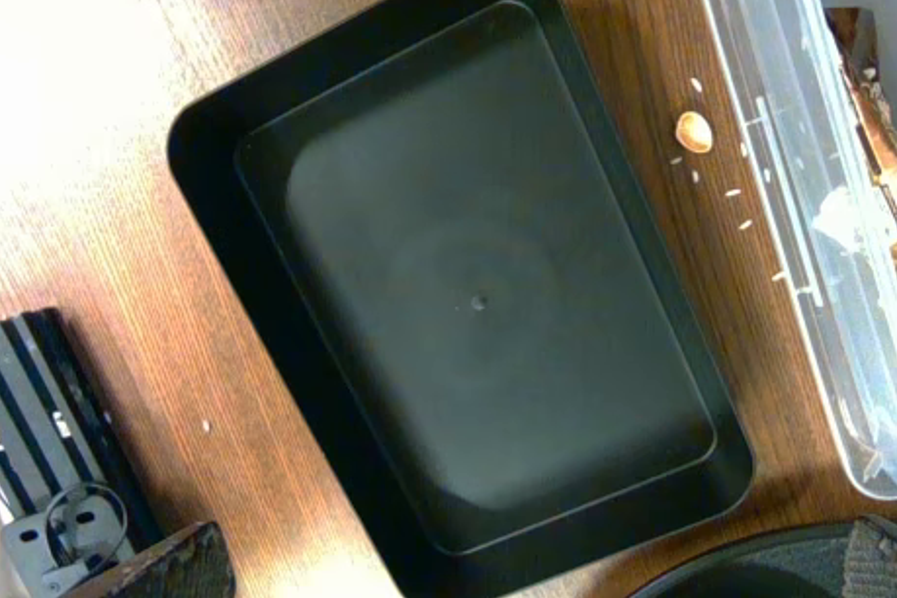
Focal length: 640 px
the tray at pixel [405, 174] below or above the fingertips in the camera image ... above
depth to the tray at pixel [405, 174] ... 12.4 inches
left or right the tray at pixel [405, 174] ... left
